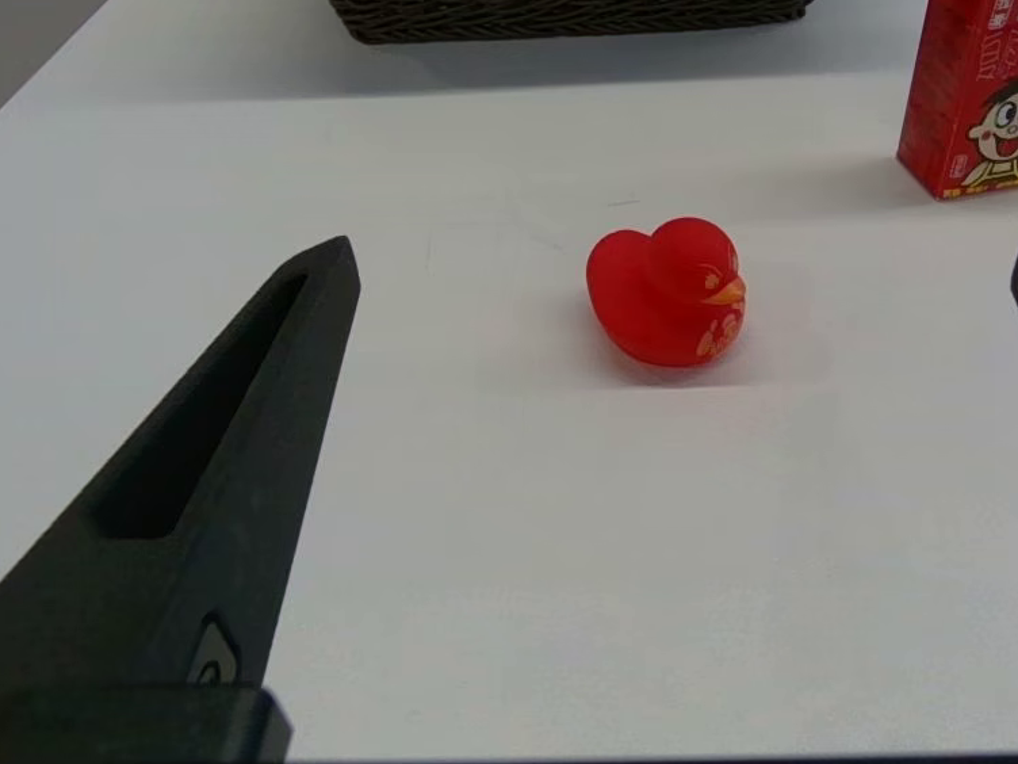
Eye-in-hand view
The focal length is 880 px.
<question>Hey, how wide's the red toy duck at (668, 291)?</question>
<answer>approximately 44 mm</answer>
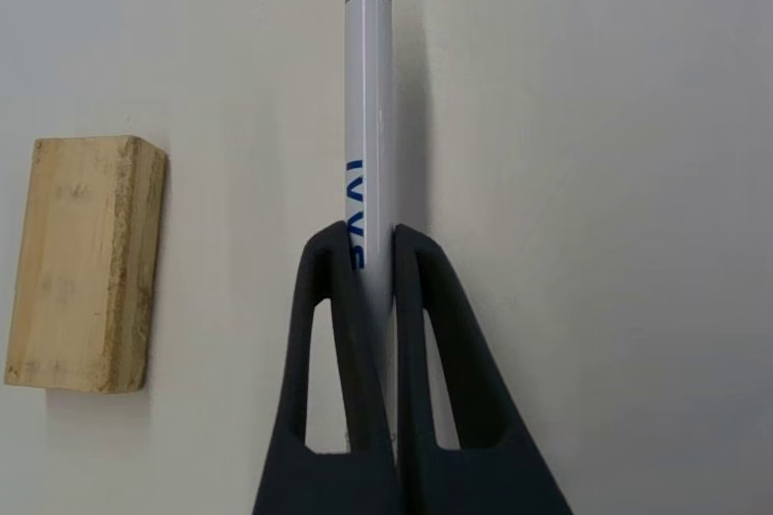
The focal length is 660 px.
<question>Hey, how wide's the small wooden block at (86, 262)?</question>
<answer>approximately 31 mm</answer>
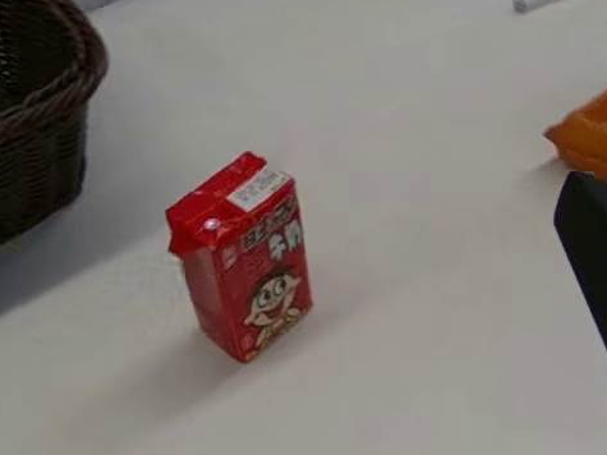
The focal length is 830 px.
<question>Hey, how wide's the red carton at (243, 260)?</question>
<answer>approximately 55 mm</answer>
